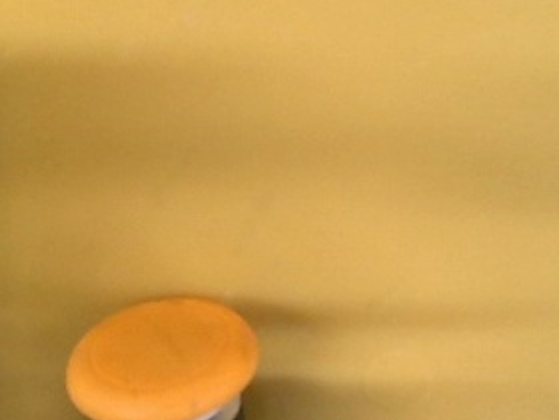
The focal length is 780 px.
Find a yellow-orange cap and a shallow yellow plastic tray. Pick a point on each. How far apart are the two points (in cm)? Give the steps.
Yellow-orange cap: at (166, 363), depth: about 15.4 cm
Shallow yellow plastic tray: at (398, 35), depth: about 15.4 cm
Gap across the image: about 8.0 cm
Depth gap = 15.4 - 15.4 = 0.0 cm
Straight-line distance = sqrt(gap across the image^2 + depth gap^2) = sqrt(8.0^2 + 0.0^2) = 8.0 cm
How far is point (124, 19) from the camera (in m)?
0.15
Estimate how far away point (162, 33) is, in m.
0.15
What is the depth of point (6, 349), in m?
0.18
